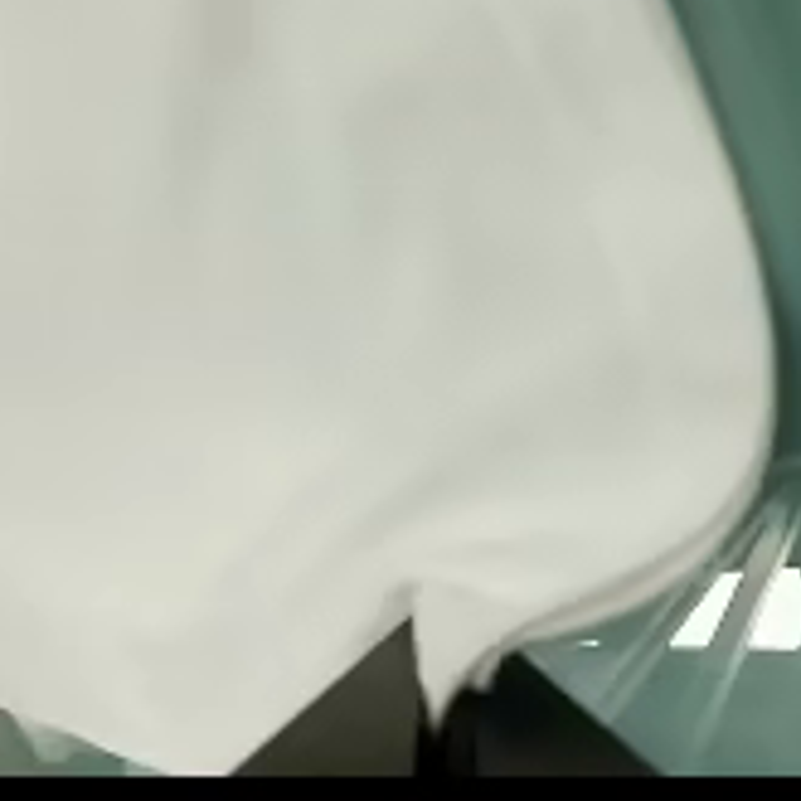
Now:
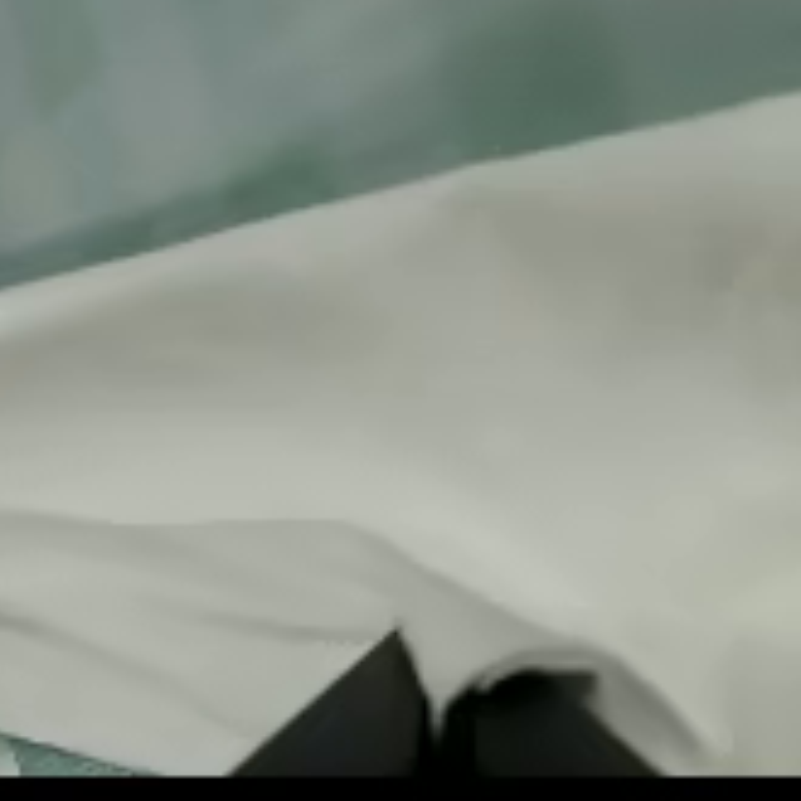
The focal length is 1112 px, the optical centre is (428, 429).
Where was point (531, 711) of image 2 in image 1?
on the gripper
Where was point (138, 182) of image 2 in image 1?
out of view
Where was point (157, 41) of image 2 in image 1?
out of view
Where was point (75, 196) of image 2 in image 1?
out of view
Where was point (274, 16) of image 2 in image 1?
out of view
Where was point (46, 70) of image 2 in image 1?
out of view
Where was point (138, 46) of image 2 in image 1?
out of view
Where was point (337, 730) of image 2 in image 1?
on the gripper
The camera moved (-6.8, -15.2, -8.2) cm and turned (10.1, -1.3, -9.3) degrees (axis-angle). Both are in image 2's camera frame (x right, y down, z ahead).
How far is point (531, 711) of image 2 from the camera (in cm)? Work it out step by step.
In image 1: it moves with the camera, so can't triangulate
Depth by eye ~ 15.0 cm
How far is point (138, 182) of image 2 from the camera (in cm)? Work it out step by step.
In image 1: out of view, so can't triangulate
Depth by eye ~ 32.9 cm
